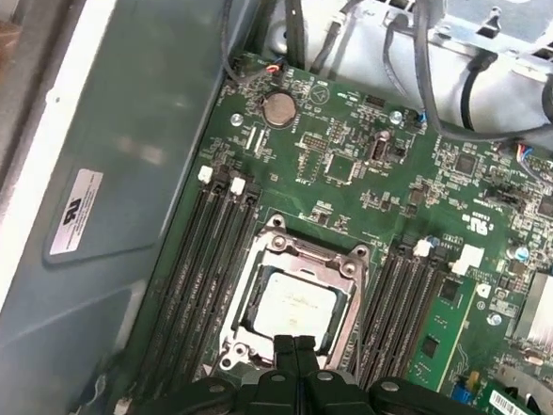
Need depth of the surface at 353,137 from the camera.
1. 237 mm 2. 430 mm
1. 237 mm
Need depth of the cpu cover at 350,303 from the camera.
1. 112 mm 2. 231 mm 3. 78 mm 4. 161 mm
2. 231 mm
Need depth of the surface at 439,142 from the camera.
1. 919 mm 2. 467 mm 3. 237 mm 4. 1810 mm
3. 237 mm
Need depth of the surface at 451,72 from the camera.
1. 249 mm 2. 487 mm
1. 249 mm
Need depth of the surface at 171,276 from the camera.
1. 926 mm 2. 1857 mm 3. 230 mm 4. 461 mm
3. 230 mm
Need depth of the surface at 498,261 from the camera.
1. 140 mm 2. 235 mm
2. 235 mm
